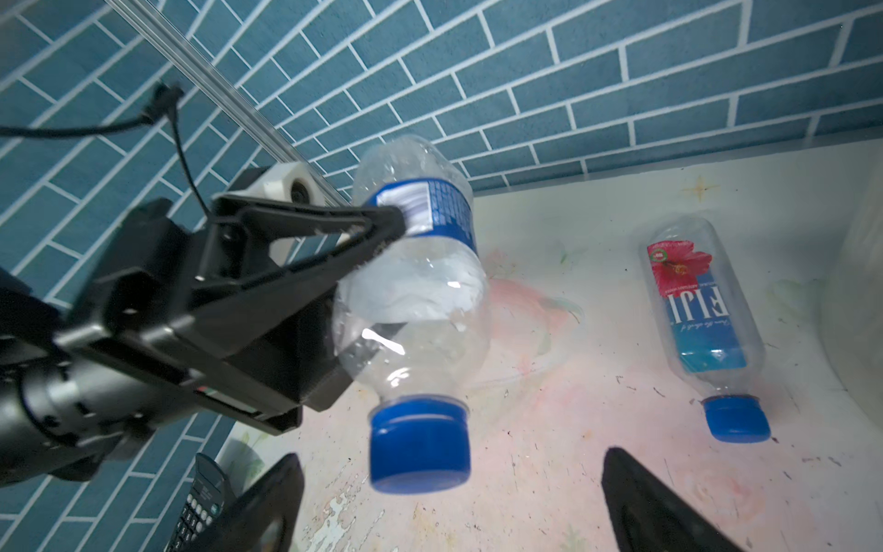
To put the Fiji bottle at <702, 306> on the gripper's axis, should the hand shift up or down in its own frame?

It's down.

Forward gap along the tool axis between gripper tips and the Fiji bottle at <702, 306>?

I'd say 13.6 centimeters.

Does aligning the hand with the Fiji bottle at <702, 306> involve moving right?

yes

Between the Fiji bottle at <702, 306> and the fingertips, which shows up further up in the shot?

In the shot, the Fiji bottle at <702, 306> appears further up.

